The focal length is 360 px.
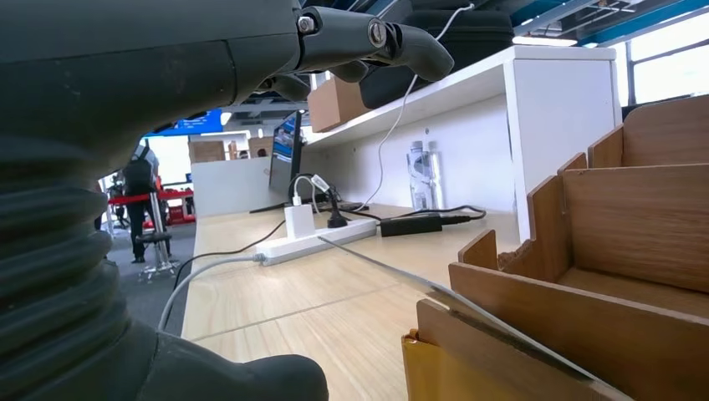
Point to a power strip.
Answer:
[313, 239]

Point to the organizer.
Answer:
[635,225]

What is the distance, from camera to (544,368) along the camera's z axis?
0.318 feet

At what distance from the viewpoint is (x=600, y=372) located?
0.341 ft
